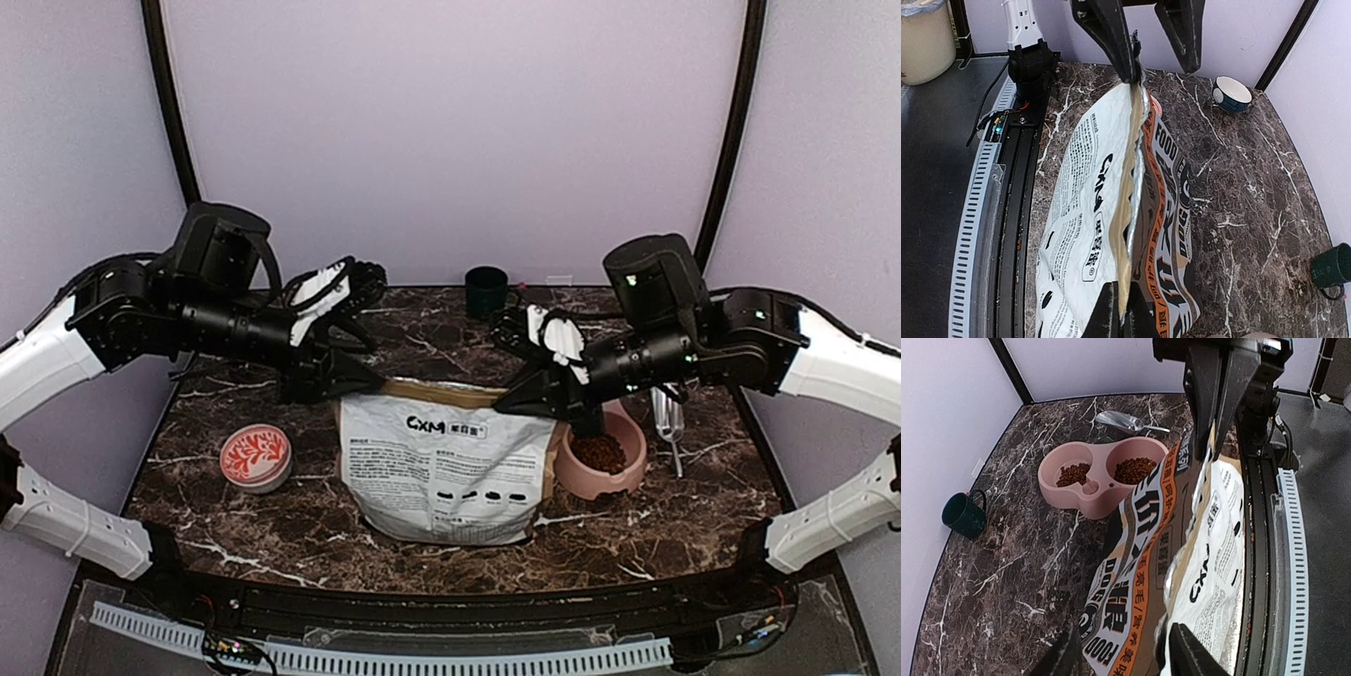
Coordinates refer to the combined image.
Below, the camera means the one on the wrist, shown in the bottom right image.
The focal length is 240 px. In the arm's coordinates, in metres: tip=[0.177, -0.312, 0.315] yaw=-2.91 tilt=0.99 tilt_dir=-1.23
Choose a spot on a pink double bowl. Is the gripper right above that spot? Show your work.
Pink double bowl: at (1094, 496)
Going straight down, the gripper lands at: (1139, 638)
Gap right in the image: about -0.097 m
Gap up in the image: about 0.253 m
Image right, in the arm's axes = (cos(yaw), sin(yaw)) = (cos(-2.91), sin(-2.91)) = (-0.973, -0.230)
Image up, in the arm's axes = (-sin(yaw), cos(yaw)) = (0.230, -0.973)
Move = gap right * image right + gap up * image up = -0.097 * (-0.973, -0.230) + 0.253 * (0.230, -0.973) = (0.153, -0.224) m
Goal = tip + move = (0.177, -0.312) + (0.153, -0.224) = (0.330, -0.536) m
Length of the move = sqrt(0.153^2 + (-0.224)^2) = 0.271 m
Lined up (within 0.02 m)? 0.271 >= 0.02, so no
